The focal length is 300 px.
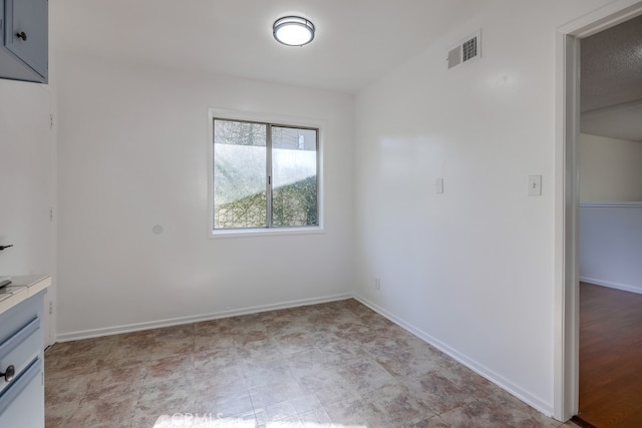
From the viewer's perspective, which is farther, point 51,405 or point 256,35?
point 256,35

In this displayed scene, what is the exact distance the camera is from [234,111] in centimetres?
330

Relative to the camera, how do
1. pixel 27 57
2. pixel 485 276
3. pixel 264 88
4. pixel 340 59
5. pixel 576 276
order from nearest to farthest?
pixel 27 57, pixel 576 276, pixel 485 276, pixel 340 59, pixel 264 88

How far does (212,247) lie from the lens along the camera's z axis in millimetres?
3246

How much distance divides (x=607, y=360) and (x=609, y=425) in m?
0.93

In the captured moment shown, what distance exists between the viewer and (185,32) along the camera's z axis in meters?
2.42

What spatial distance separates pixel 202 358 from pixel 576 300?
8.56 ft

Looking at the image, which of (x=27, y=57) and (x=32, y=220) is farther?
(x=32, y=220)

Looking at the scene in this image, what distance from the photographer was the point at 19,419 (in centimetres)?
104

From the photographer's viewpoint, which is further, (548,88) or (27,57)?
(548,88)

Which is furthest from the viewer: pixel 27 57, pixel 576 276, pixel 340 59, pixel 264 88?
pixel 264 88

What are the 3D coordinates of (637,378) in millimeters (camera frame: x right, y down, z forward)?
(2205, 1146, 2105)

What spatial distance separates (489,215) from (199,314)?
9.53 ft

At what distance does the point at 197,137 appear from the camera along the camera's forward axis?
315 centimetres

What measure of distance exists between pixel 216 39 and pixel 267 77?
82 cm

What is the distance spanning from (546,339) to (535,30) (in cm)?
187

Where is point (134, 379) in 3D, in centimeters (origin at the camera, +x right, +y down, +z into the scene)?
(-132, 117, 214)

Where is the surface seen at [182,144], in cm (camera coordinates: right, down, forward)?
(-142, -71, 309)

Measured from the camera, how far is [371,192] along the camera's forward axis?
3.52 m

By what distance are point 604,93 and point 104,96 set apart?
209 inches

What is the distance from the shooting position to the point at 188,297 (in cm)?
317

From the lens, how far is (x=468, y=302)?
2.34m

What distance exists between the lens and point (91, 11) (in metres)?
2.15
